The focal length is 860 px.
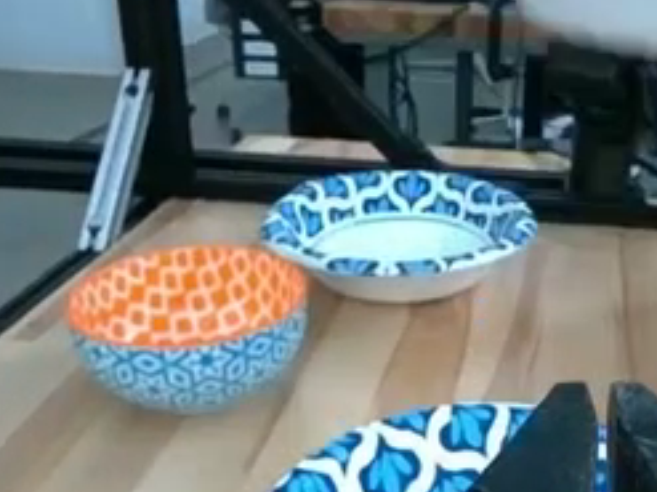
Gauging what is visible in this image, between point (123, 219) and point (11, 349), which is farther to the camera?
point (123, 219)

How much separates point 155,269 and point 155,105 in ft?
0.829

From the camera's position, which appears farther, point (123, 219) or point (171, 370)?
point (123, 219)

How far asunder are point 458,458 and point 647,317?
22.4cm

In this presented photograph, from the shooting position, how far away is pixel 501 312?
55.4 centimetres

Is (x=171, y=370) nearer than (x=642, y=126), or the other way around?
(x=171, y=370)

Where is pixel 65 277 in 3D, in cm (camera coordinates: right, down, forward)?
(-17.1, 2.2, 63.9)

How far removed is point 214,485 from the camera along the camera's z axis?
1.364 ft

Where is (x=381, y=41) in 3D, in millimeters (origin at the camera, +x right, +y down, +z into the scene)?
(113, -413, 1798)

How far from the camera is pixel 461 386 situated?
0.477m

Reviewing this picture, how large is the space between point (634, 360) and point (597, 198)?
0.229 metres

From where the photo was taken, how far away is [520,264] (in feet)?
2.046

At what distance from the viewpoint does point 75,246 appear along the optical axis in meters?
0.686

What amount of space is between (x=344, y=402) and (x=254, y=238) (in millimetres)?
244

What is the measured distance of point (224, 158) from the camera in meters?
0.802

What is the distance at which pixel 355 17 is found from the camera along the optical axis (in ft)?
5.919

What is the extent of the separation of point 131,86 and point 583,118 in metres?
0.354

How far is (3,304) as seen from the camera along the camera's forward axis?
0.604 m

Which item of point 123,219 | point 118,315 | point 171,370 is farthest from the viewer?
point 123,219

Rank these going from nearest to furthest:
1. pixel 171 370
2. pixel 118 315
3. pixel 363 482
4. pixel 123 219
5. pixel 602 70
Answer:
pixel 363 482 → pixel 171 370 → pixel 118 315 → pixel 602 70 → pixel 123 219

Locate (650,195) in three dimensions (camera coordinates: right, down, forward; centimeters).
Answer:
(26.2, -4.3, 68.1)

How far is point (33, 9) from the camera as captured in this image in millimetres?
4194

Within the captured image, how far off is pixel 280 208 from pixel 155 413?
0.647 ft
